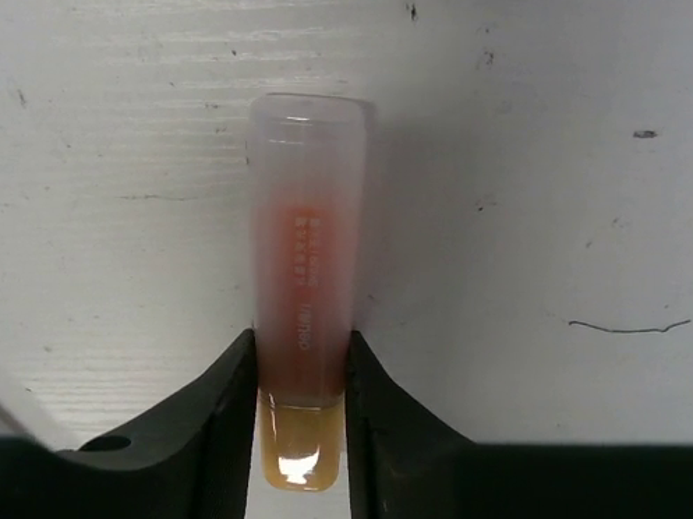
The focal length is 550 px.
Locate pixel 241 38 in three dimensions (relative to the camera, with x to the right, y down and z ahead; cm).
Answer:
(-2.0, -4.1, 10.3)

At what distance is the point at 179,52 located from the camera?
4.14 inches

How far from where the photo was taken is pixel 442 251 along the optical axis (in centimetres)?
12.8

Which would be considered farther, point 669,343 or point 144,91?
point 669,343

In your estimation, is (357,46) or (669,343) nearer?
(357,46)

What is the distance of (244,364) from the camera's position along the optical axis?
120 mm

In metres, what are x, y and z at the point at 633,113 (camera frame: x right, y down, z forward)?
(0.054, -0.028, 0.106)

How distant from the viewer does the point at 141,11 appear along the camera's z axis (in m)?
0.10

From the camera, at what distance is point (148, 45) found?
105 millimetres

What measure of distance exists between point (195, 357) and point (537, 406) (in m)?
0.10

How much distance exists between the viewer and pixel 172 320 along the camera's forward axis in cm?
14.8

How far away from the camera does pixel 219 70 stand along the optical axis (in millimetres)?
107

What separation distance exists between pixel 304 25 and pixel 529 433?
0.13 metres

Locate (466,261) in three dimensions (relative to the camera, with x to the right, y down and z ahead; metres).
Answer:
(0.028, 0.001, 0.129)

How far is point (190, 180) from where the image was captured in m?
0.12

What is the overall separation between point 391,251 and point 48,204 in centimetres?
8.3

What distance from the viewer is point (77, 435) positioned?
186mm

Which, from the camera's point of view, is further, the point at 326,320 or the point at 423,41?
the point at 326,320

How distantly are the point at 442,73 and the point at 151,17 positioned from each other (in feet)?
0.18

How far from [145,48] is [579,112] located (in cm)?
8.4

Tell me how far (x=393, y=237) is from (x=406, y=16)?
47 mm
